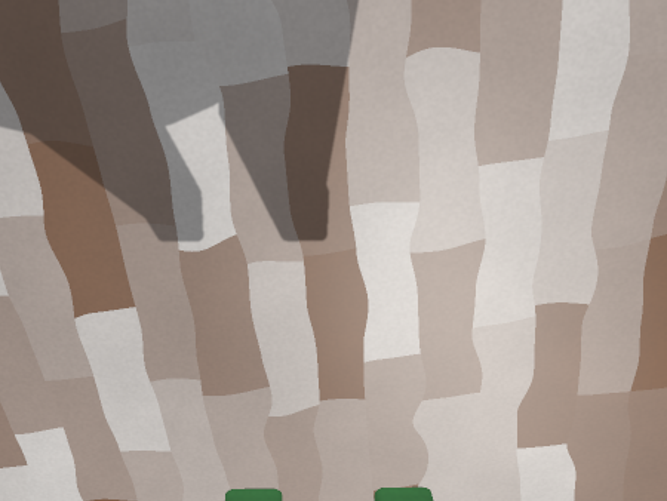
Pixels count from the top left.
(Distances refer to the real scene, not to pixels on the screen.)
The estimated distance from pixel 12,304 to pixel 629,421 is 12.2 cm.
Judging by eye, pixel 629,421 is 15.7 cm from the camera.
The distance from the camera to pixel 615,123 is 12.2 cm.
